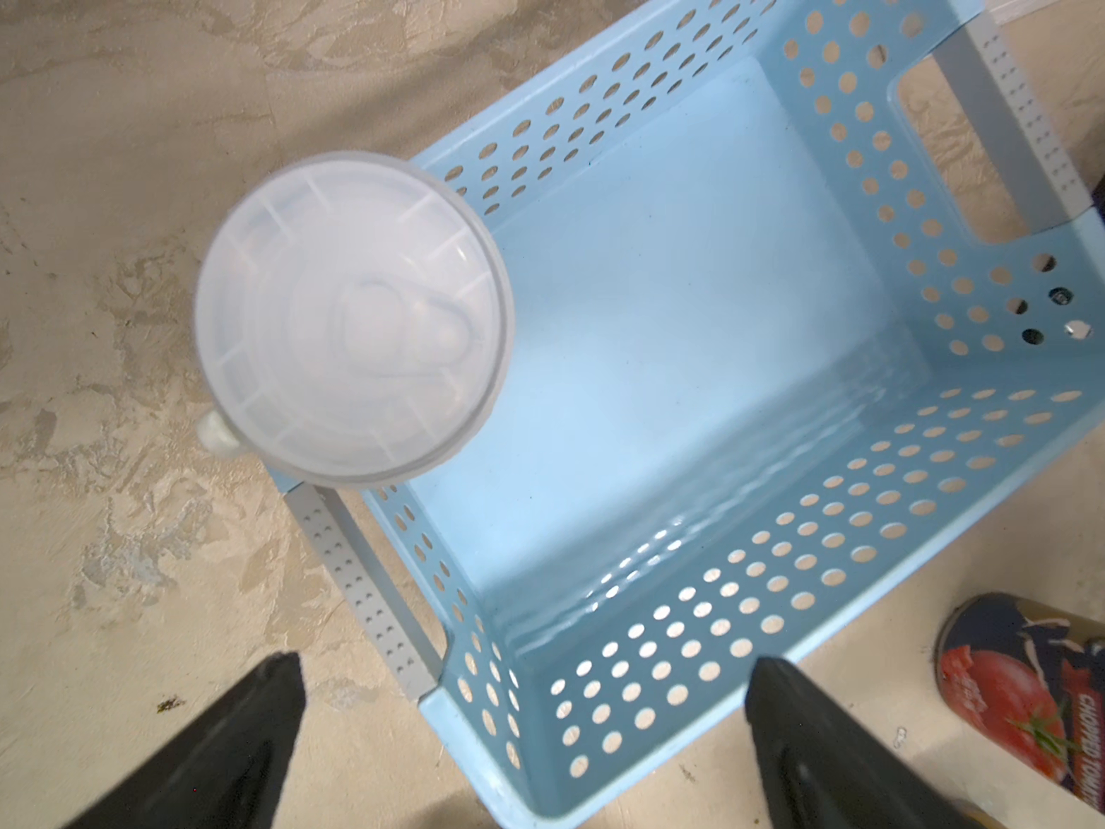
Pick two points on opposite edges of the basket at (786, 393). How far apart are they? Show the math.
Real span ≈ 29.7 cm
Opposite edges: (348, 600), (1032, 99)
Span in the image = √((1032 - 348)² + (600 - 99)²) = 848 px
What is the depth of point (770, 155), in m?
0.250
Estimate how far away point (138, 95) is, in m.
0.227
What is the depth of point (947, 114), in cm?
25.9
